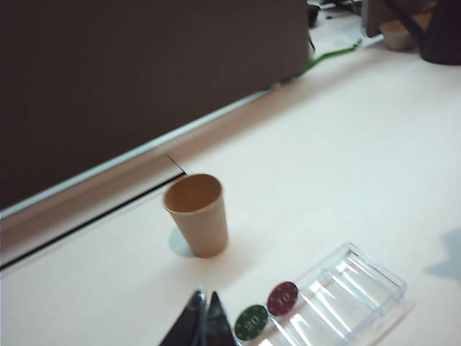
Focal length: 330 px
What is the maximum extent of the tan paper cup?
0.103m
Pick the nearer of the red chip near (282, 297) and the tan paper cup.
The red chip
how wide is the red chip near (282, 297), more than 0.07m? (yes/no)
No
The green chip near (252, 321) — depth?
0.320m
